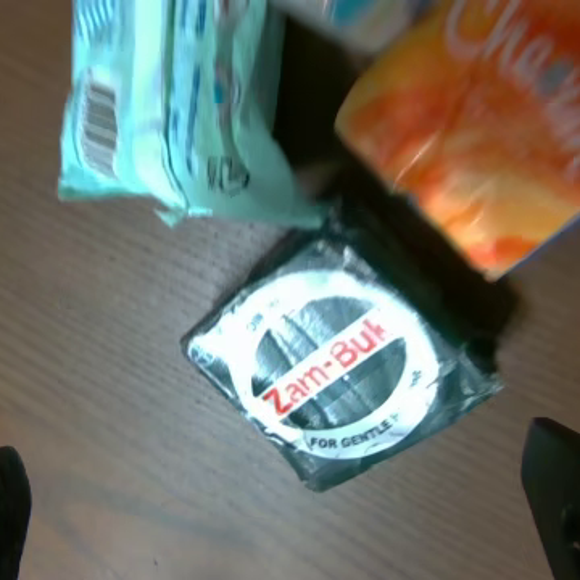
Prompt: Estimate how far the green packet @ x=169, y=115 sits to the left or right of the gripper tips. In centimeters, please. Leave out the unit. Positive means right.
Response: -1.9

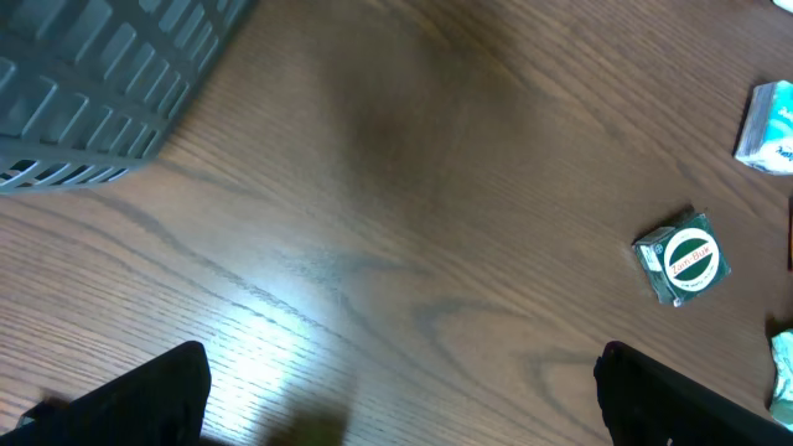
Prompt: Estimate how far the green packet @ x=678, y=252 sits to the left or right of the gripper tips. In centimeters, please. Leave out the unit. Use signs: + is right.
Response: 24.5

